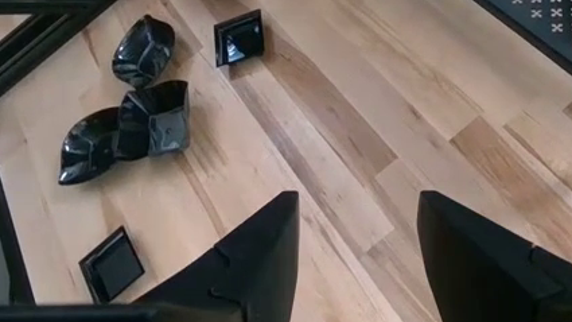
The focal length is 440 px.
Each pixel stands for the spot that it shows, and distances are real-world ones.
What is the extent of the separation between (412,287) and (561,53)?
0.714ft

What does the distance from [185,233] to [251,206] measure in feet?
0.255

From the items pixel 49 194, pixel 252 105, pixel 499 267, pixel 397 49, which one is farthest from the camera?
pixel 49 194

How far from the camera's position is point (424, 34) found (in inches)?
17.04

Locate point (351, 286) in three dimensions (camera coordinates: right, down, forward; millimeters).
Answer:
(59, 109, 386)

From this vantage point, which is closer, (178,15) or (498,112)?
(498,112)

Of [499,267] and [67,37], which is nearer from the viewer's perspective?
[499,267]

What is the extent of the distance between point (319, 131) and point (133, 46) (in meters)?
0.264

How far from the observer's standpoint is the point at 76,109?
1.942 feet

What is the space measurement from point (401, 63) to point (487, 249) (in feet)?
1.278

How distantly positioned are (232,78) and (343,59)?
13.4 cm

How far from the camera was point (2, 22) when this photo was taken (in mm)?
716

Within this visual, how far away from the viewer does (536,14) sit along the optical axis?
0.258 meters

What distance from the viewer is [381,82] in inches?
17.13

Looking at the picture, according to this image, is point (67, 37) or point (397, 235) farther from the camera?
point (67, 37)

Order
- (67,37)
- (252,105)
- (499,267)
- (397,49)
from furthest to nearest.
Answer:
(67,37) → (252,105) → (397,49) → (499,267)

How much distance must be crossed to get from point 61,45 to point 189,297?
2.258 feet

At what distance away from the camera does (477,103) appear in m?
0.391

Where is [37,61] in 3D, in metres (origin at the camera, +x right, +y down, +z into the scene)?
(-0.357, -0.145, 0.650)

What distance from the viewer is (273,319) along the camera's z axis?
7.8 cm

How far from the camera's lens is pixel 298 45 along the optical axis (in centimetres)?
48.9

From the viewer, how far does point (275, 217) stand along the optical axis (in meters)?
0.089

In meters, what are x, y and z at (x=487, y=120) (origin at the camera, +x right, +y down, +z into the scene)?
(0.185, -0.037, 0.383)
